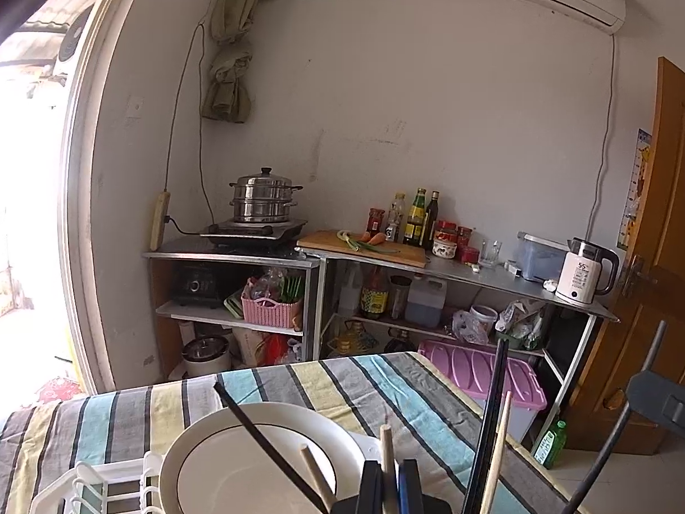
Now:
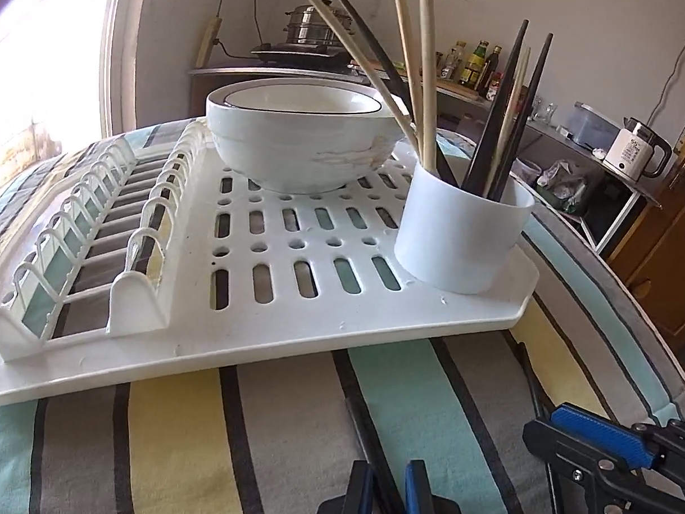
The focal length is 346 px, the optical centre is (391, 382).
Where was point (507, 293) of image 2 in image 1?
out of view
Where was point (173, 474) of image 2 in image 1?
out of view
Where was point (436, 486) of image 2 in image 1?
out of view
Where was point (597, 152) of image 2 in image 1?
[548, 284]
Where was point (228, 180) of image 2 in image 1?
out of view
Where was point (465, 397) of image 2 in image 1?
out of view
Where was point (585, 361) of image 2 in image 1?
out of view
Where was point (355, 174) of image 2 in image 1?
out of view
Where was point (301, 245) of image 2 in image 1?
out of view
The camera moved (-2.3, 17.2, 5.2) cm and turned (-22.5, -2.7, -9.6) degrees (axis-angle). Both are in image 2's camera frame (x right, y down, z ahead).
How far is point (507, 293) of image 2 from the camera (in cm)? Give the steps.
Match in image 1: out of view, so can't triangulate
Depth by eye ≈ 19.9 cm
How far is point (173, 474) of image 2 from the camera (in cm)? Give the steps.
Match in image 1: out of view, so can't triangulate
Depth by eye ≈ 11.0 cm
